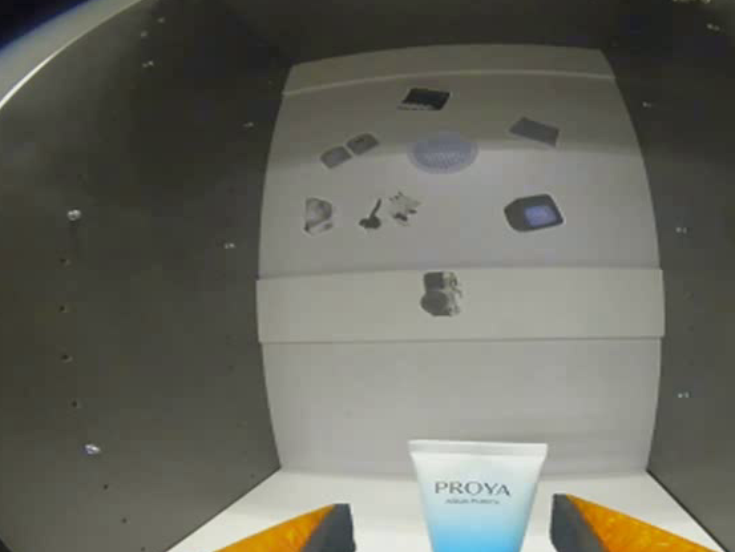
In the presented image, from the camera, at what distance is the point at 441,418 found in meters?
0.416

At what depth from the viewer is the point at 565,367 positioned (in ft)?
1.274

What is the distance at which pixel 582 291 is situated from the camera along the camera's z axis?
15.38 inches

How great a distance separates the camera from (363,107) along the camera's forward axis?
0.484 m

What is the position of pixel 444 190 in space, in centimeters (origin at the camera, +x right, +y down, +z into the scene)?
(7.7, -10.4, 44.7)

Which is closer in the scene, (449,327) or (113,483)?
(113,483)

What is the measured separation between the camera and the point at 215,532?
0.295 metres

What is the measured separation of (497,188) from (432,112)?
130mm

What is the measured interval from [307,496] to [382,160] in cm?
40.6

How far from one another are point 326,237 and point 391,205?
0.078 metres

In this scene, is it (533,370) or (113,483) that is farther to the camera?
(533,370)

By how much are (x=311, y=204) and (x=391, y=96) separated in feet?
0.570

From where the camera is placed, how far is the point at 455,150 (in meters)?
0.450

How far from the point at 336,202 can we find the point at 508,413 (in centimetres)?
31.2

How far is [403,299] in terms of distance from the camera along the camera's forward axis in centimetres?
43.6

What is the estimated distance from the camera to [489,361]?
408 millimetres

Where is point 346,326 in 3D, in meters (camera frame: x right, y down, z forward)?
(-0.022, 0.059, 0.447)

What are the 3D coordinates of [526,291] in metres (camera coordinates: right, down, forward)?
(0.155, 0.015, 0.407)

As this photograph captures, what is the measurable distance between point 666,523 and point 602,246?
31.0 centimetres

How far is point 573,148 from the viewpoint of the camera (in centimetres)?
41.9

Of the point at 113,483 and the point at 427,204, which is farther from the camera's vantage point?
the point at 427,204
